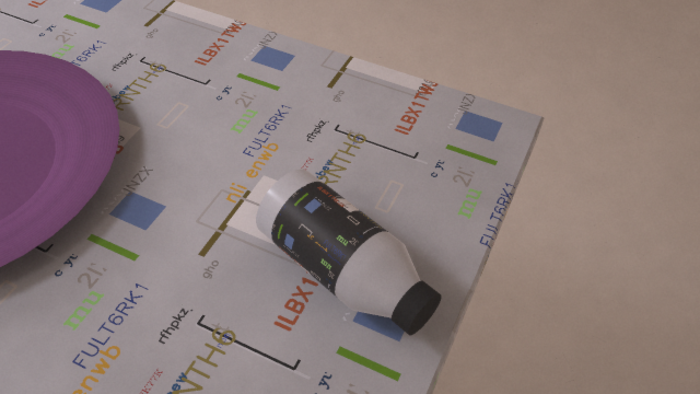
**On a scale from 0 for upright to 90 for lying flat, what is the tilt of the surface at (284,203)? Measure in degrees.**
62

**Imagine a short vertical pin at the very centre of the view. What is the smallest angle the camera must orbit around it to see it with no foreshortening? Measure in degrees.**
51

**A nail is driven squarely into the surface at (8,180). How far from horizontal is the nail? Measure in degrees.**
90

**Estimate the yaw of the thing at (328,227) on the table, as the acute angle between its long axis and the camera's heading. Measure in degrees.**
47

